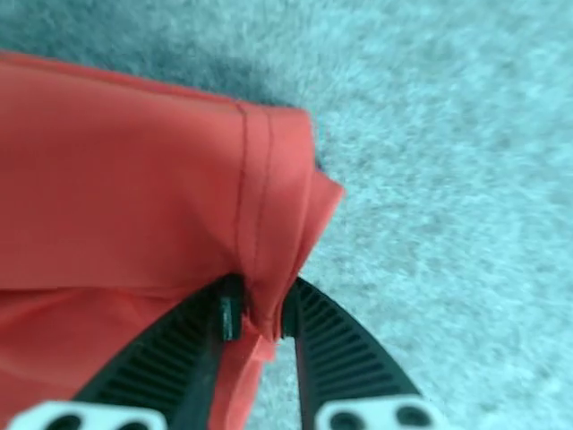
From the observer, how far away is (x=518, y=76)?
127 mm

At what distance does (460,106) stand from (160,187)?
0.097 m

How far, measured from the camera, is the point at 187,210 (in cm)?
12.6

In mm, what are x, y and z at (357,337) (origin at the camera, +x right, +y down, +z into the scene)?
(18, 30, 96)

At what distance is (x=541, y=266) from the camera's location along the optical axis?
0.136 metres

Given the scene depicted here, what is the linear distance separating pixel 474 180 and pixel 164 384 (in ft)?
0.359

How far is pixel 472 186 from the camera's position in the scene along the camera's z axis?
0.436 ft

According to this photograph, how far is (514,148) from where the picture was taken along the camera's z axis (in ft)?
0.429

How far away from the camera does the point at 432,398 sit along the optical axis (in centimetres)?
14.4

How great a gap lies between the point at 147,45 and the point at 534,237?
141mm

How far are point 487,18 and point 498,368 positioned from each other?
116mm

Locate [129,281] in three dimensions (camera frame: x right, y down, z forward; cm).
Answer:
(-4.9, 2.3, 13.2)

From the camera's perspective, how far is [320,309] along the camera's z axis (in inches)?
4.21

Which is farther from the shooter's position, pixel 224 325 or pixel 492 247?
pixel 492 247

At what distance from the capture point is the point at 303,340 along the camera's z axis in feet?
0.322

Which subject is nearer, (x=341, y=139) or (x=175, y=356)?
(x=175, y=356)
